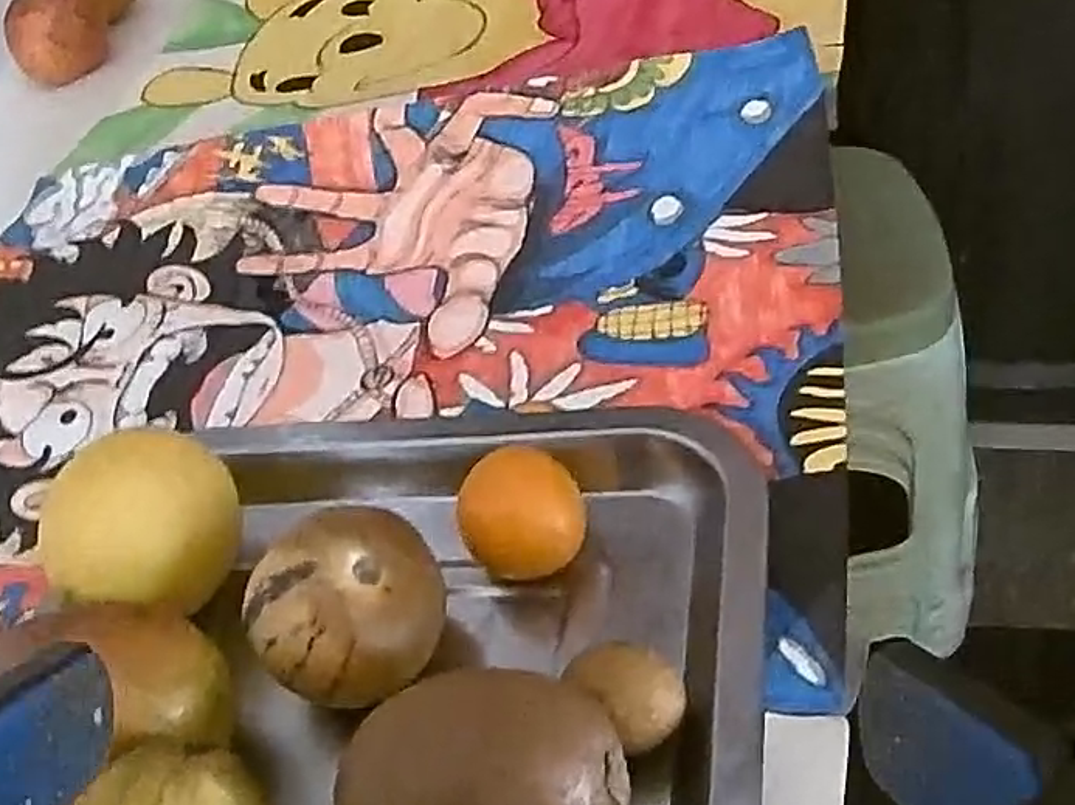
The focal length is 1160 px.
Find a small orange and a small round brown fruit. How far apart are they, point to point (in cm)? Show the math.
Small orange: pixel (518, 506), depth: about 28.8 cm
Small round brown fruit: pixel (346, 596), depth: about 26.4 cm
Gap across the image: about 4.4 cm
Depth gap = 28.8 - 26.4 = 2.4 cm
Distance = sqrt(gap across the image^2 + depth gap^2) = sqrt(4.4^2 + 2.4^2) = 5.0 cm
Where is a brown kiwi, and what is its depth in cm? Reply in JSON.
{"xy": [484, 785], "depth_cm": 21.5}
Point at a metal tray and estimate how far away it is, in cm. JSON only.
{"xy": [674, 548], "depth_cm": 29.6}
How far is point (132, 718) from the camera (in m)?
0.244
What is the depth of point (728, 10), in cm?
52.8
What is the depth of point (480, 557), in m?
0.293
